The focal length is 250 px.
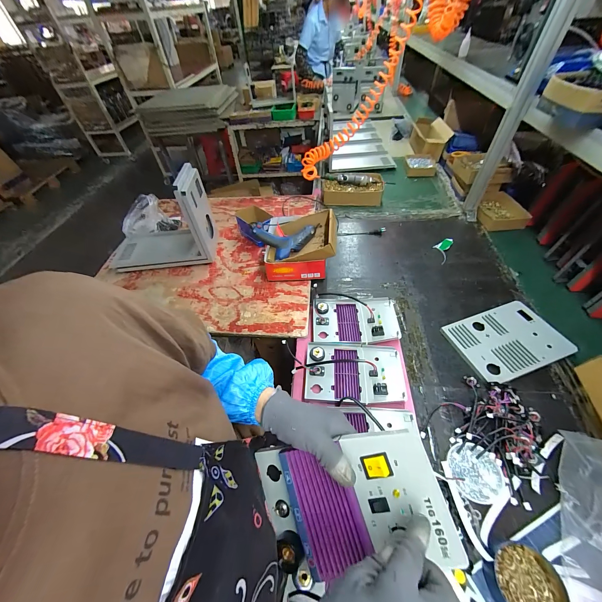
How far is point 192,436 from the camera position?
9.38 inches

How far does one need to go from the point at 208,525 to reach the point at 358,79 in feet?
9.679

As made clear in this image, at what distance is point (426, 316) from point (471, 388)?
227mm

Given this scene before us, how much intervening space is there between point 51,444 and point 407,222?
119.8 cm

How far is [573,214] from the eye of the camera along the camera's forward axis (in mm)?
826

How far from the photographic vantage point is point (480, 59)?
130.6cm

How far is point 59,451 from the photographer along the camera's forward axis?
0.145 meters

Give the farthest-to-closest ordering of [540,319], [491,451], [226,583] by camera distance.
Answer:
1. [540,319]
2. [491,451]
3. [226,583]

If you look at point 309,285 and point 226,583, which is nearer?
point 226,583

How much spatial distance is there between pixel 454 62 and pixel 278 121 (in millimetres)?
1469

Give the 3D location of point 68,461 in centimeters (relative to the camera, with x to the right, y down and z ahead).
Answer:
(-13.5, 9.3, 14.7)

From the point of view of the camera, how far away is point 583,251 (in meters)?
0.746

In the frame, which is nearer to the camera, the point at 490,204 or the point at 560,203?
the point at 560,203

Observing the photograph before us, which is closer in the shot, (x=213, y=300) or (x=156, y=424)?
(x=156, y=424)

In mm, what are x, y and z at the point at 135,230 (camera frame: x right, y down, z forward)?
(-700, -297, 1066)

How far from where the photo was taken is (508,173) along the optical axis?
106.2cm

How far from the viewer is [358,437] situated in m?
0.308

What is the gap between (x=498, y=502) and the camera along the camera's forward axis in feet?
1.538

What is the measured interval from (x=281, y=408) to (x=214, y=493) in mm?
124

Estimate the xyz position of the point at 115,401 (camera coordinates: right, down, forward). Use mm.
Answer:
(-137, 74, 186)

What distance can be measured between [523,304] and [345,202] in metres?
0.792

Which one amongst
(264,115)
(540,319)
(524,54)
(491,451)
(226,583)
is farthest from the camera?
(264,115)

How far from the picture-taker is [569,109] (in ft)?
1.988
